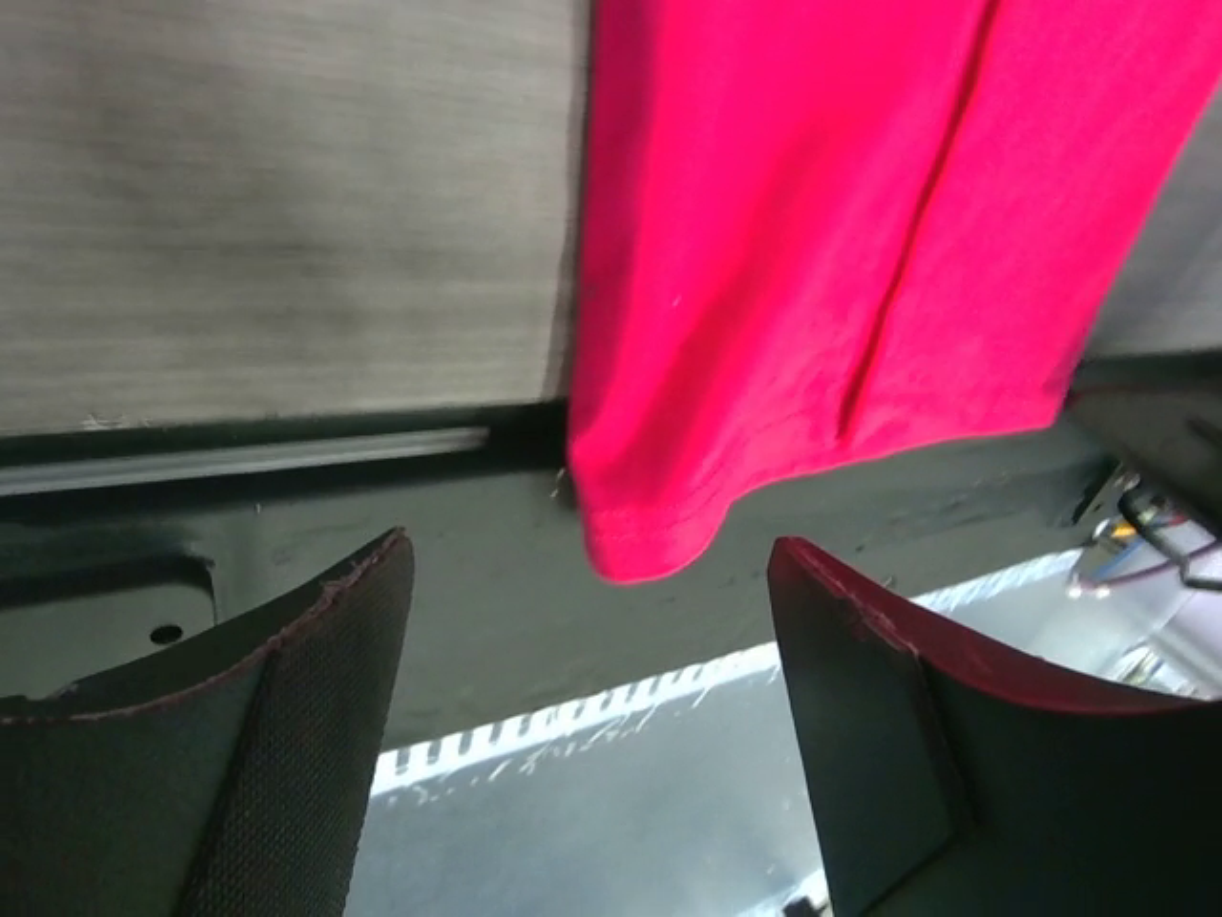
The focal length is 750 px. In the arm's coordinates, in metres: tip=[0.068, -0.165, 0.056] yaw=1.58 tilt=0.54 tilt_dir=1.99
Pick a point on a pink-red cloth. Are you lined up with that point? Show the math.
Pink-red cloth: at (863, 214)
Going straight down, the gripper lands at: (497, 424)
Error right in the picture: about 0.100 m
Error up in the picture: about 0.038 m
Picture right, in the arm's axes = (cos(yaw), sin(yaw)) = (cos(1.58), sin(1.58)) = (-0.009, 1.000)
Picture up, in the arm's axes = (-sin(yaw), cos(yaw)) = (-1.000, -0.009)
Move = error right * picture right + error up * picture up = 0.100 * (-0.009, 1.000) + 0.038 * (-1.000, -0.009) = (-0.039, 0.100) m
New position = tip + move = (0.068, -0.165) + (-0.039, 0.100) = (0.029, -0.065) m
Distance to move = sqrt((-0.039)^2 + 0.100^2) = 0.107 m
Lined up (within 0.02 m)? 0.107 >= 0.02, so no
